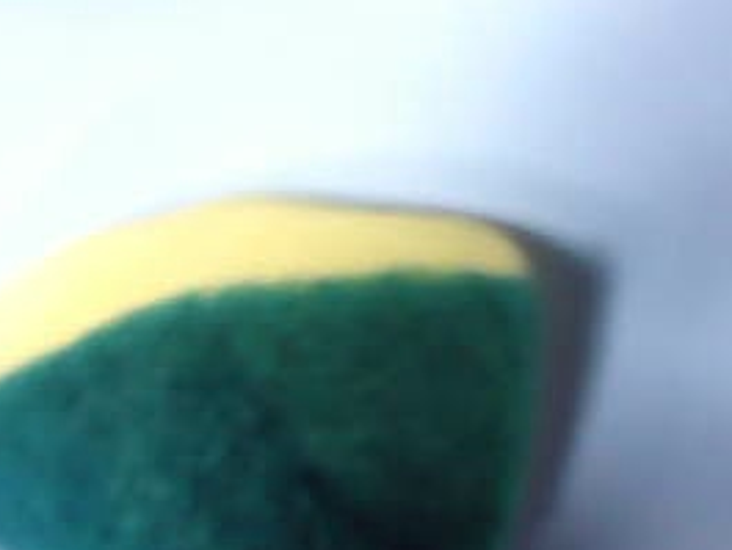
* **farther target (the spot at pixel 617,402, the cloth near 258,460):** the spot at pixel 617,402
* **the cloth near 258,460 / the spot at pixel 197,70 distance:** 4.6 cm
* **the spot at pixel 225,106 distance from lens:** 13.9 cm
* **camera depth of the spot at pixel 81,114:** 14.1 cm
* **the spot at pixel 197,70 camera distance:** 13.9 cm
* **the spot at pixel 457,424 distance from the spot at pixel 81,114:** 5.5 cm
* **distance from the spot at pixel 225,106 to the spot at pixel 617,402:** 5.5 cm
